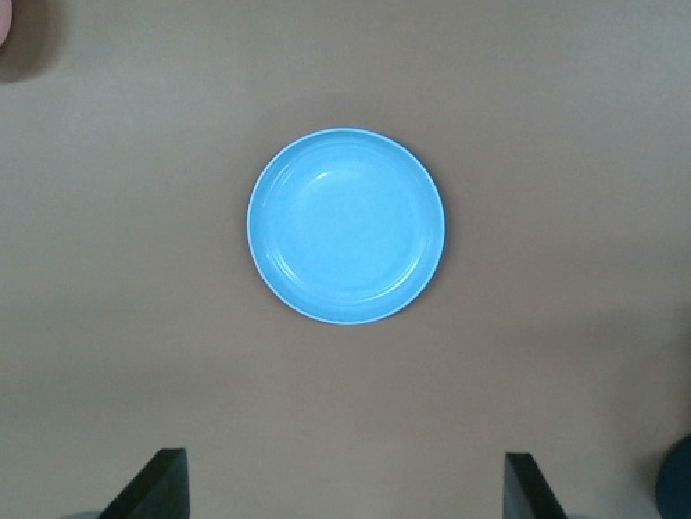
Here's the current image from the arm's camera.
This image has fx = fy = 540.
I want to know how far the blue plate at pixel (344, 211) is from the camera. It's roughly 0.554 metres from the lens.
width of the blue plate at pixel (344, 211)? Roughly 0.199 metres.
